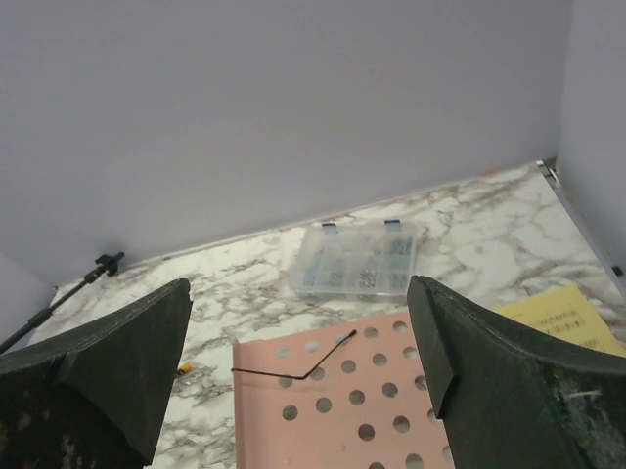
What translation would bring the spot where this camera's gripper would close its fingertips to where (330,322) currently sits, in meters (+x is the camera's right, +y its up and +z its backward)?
(0.028, -0.117, -0.464)

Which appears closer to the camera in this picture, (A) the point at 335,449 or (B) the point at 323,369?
(A) the point at 335,449

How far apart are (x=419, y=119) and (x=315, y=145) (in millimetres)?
181

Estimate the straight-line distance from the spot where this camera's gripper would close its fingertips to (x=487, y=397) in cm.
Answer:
7.9

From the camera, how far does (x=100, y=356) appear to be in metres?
0.088

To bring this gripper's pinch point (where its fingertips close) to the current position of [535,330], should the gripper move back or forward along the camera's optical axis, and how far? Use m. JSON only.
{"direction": "back", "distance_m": 0.059}

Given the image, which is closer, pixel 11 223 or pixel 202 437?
pixel 202 437

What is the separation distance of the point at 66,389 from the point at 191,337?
0.658 m

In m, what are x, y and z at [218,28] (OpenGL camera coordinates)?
(-0.139, 0.297, -0.542)

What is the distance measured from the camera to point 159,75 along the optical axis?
593 mm

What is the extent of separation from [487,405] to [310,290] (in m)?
0.545

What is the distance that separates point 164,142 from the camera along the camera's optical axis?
680mm

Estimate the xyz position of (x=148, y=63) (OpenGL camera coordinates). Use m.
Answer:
(-0.256, 0.266, -0.579)

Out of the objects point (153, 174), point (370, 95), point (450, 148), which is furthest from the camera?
point (153, 174)

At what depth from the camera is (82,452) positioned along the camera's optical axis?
8.1cm

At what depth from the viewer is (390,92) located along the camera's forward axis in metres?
0.606

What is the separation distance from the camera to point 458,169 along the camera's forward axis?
0.710m

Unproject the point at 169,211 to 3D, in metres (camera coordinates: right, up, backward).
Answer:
(-0.306, 0.054, -0.800)

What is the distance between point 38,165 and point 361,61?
0.626 m

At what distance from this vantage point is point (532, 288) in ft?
1.750

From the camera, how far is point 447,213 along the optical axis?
26.68 inches

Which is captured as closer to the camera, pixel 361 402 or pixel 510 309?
pixel 361 402

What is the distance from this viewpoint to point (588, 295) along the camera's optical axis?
500mm

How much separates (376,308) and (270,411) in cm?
22.2

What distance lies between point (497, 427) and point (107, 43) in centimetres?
67.6

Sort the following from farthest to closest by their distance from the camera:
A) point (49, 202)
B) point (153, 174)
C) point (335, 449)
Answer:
point (49, 202) → point (153, 174) → point (335, 449)

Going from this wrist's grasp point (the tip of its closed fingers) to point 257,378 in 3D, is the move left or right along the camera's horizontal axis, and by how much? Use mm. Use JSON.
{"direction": "left", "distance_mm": 72}
